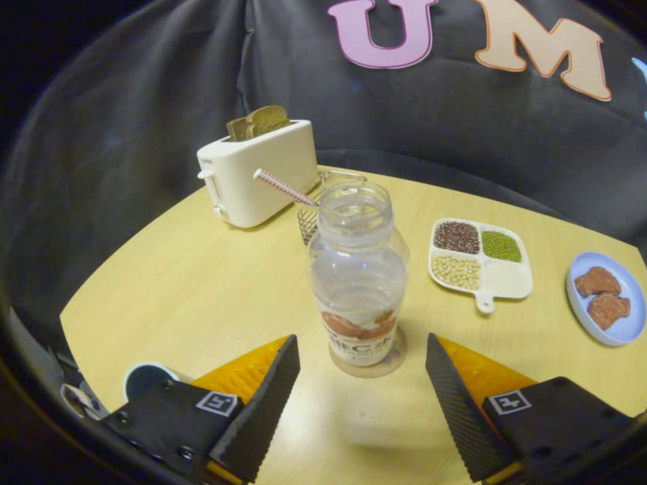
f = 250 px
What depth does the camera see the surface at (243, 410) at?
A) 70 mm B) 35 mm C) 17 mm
A

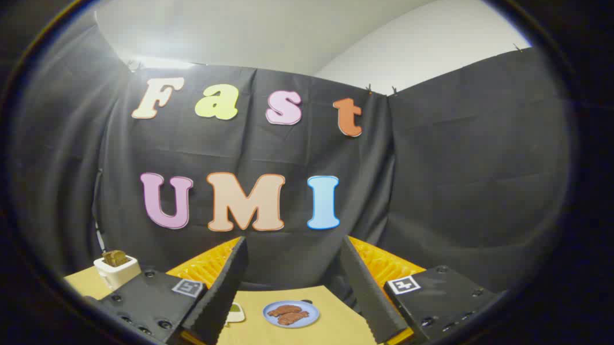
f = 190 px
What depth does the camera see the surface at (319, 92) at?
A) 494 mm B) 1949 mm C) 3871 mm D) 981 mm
D

